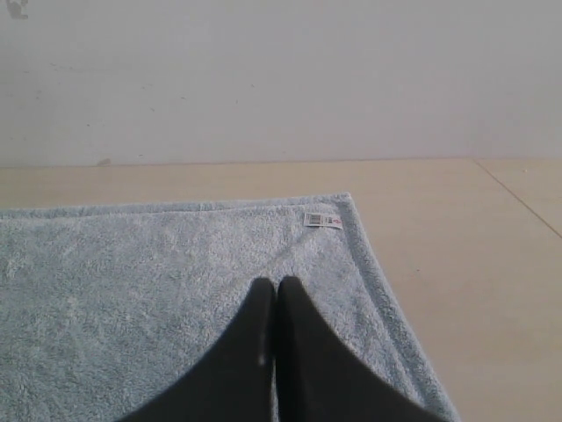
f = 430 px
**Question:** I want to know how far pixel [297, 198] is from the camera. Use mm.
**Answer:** 585 mm

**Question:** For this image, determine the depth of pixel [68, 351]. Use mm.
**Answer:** 349 mm

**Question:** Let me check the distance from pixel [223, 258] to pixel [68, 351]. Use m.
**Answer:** 0.165 m

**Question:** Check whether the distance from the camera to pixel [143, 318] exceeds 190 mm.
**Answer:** yes

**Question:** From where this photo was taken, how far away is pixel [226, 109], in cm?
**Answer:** 64.5 cm

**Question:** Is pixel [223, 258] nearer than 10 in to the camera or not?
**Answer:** no

